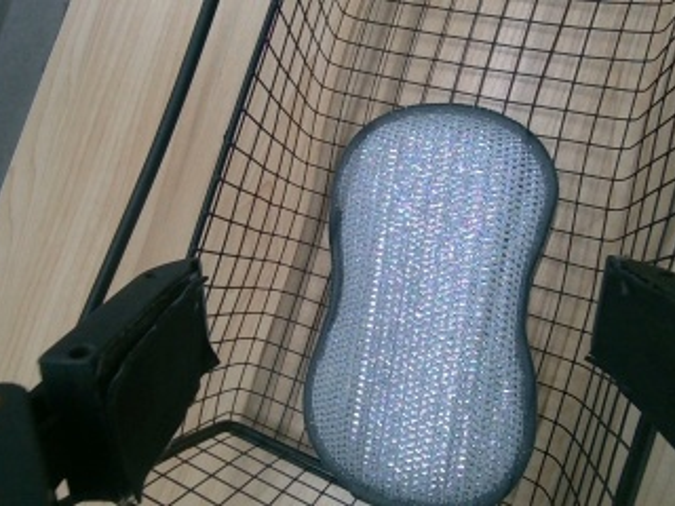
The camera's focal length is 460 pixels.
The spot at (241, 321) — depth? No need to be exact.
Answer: 24 cm
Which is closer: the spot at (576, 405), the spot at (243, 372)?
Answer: the spot at (576, 405)
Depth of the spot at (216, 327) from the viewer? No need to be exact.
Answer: 24 cm
